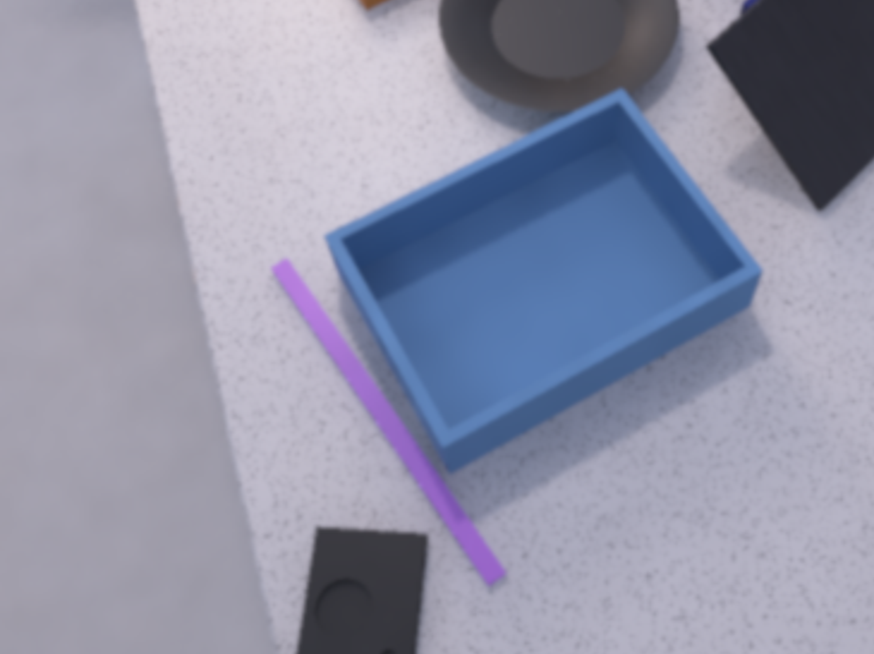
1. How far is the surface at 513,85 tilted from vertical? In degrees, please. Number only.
71
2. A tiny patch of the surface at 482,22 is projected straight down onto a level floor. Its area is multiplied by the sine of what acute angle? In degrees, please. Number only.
65
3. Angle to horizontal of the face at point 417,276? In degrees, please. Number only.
0
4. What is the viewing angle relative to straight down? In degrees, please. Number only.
25
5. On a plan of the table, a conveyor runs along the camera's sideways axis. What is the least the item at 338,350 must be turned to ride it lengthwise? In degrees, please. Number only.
56
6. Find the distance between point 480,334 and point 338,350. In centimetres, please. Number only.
8
